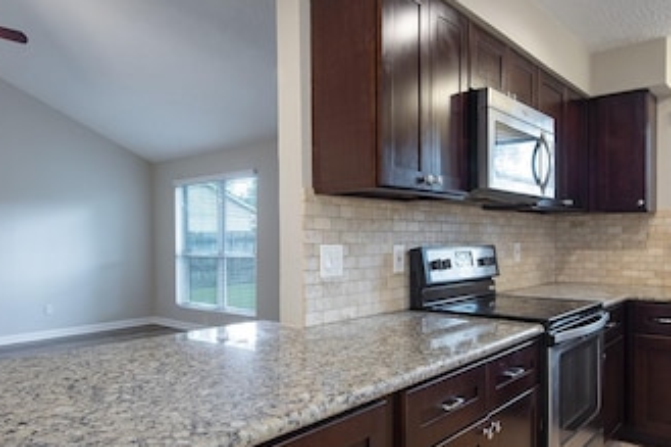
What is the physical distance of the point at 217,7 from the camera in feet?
13.2

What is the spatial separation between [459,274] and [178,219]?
19.5 ft

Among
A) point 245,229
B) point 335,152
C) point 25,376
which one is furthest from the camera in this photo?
point 245,229

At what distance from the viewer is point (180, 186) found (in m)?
7.72

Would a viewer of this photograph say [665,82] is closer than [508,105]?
No

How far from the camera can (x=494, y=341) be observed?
164cm

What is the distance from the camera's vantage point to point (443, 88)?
2.11 m

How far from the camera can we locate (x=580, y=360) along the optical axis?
220cm

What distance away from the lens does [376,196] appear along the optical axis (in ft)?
7.16

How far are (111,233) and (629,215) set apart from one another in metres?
6.72

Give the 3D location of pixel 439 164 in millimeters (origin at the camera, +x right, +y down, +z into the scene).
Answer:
(421, -231, 2057)

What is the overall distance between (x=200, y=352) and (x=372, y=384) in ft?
1.97

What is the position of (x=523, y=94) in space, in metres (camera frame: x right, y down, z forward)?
(0.99, -0.67, 2.70)

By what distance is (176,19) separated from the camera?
4.33m

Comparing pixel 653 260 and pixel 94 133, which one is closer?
pixel 653 260

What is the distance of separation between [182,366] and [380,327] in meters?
0.77

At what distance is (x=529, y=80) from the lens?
2763 millimetres

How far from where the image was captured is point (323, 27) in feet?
6.50

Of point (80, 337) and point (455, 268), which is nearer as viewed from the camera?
point (455, 268)

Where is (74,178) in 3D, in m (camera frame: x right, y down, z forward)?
(-3.54, -0.59, 7.32)

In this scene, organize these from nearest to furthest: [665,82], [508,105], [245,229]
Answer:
[508,105] → [665,82] → [245,229]

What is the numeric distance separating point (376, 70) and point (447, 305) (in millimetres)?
1170

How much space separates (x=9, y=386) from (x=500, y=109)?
1995 mm
